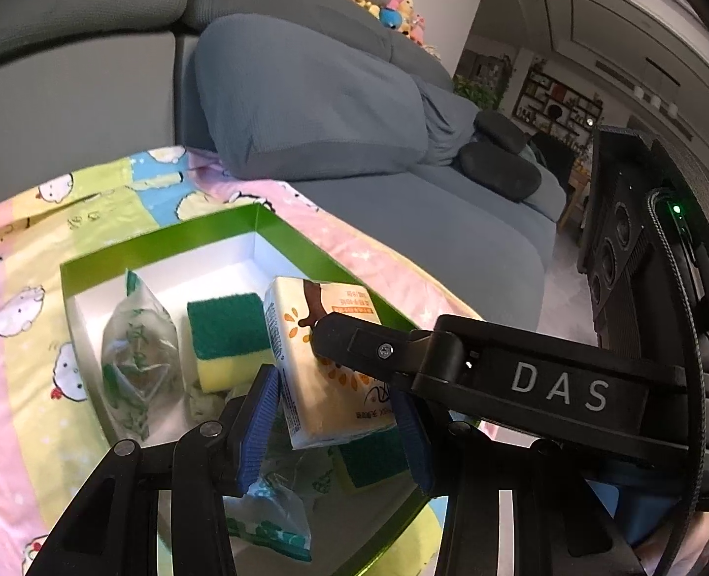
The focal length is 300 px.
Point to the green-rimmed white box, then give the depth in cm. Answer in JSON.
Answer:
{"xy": [260, 224], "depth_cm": 29.2}

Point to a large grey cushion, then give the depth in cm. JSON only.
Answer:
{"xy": [300, 99], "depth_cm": 46.5}

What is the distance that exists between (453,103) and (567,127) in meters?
3.85

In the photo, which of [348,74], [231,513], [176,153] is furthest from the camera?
[348,74]

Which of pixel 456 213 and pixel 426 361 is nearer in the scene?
pixel 426 361

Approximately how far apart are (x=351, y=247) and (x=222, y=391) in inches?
11.31

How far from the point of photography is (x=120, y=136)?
1.251 feet

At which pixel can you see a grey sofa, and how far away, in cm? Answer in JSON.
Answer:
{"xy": [388, 212], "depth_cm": 57.2}

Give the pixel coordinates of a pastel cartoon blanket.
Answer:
(4, 340)

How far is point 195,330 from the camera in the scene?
18.8cm

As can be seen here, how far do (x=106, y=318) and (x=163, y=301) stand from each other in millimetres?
60

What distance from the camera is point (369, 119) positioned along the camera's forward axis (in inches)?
24.63

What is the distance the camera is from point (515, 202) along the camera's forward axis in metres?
1.14

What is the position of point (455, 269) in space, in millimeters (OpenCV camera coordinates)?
(167, -30, 487)

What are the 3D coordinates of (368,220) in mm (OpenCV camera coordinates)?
(25, -116, 517)

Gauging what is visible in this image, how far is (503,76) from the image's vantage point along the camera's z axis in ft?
10.61

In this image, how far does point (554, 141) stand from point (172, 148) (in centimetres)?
351.1

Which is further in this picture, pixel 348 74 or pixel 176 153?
pixel 348 74

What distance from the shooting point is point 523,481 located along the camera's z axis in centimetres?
5.7

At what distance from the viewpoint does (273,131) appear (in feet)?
1.45

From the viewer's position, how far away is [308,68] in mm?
459
